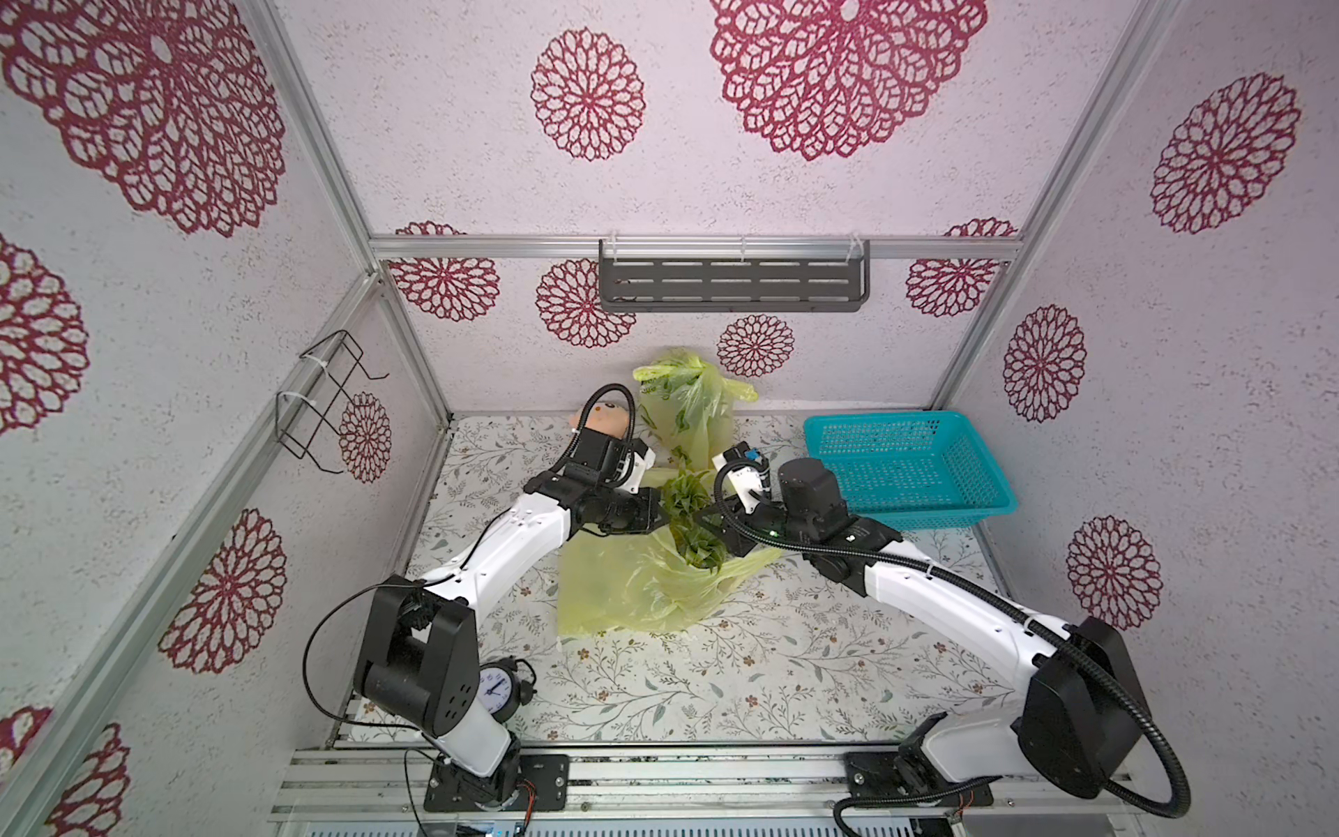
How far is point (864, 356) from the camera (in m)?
1.163
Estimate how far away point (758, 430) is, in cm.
121.0
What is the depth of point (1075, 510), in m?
0.867
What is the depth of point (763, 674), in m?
0.859
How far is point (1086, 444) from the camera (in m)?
0.840
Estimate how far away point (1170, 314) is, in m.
0.699
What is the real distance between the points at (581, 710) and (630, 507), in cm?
34.6
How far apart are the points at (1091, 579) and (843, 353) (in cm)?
61.4
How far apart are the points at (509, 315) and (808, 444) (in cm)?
68.0
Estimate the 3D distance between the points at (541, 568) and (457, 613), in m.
0.545
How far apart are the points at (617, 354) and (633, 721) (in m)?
0.740
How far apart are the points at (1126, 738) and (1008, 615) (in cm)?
12.7
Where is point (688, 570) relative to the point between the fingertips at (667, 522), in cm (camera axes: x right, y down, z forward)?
3.2, 6.6, -6.6
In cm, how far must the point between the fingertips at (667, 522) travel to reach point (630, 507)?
11.7
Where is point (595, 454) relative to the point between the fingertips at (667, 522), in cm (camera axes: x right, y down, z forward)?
-9.6, -10.8, -17.1
